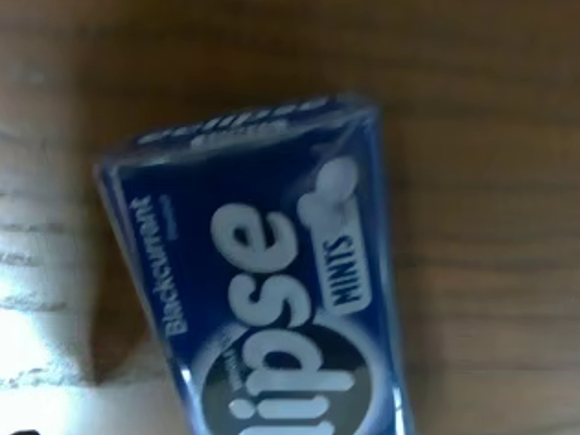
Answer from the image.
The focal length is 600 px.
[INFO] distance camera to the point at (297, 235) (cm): 8
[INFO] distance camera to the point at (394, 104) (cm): 10
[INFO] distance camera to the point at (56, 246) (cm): 10
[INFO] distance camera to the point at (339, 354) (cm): 9
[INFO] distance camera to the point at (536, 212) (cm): 11
